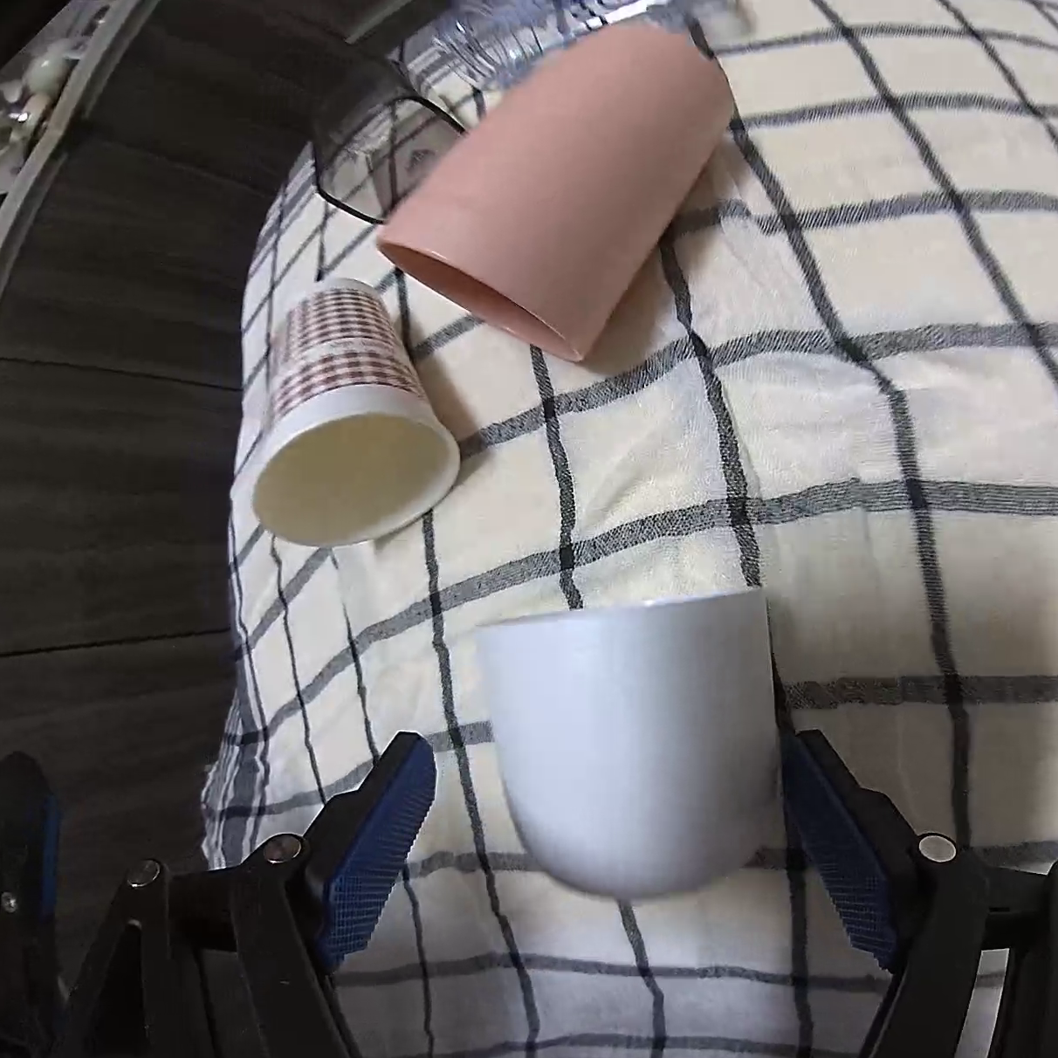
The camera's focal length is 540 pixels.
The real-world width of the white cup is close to 61 mm.
